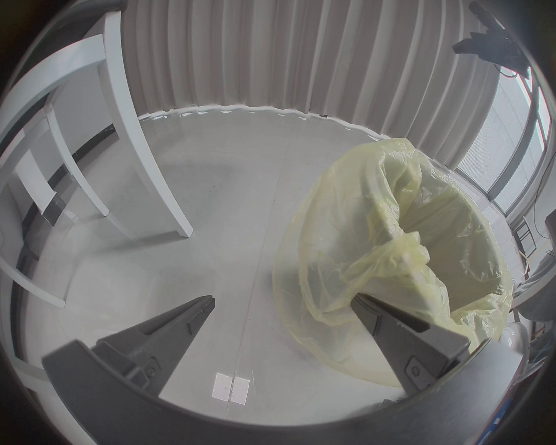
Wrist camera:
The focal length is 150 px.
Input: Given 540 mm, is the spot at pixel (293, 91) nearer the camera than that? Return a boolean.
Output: False
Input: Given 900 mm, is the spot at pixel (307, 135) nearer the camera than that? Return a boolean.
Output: True
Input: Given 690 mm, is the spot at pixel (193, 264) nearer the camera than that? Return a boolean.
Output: True
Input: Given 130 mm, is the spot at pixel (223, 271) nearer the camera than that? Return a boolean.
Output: False
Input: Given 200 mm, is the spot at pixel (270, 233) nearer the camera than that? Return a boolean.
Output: False
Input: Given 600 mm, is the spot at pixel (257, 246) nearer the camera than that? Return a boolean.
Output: True
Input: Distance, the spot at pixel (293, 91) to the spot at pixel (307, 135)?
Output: roughly 497 mm
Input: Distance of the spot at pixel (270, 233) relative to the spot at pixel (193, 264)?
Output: Just about 184 mm.
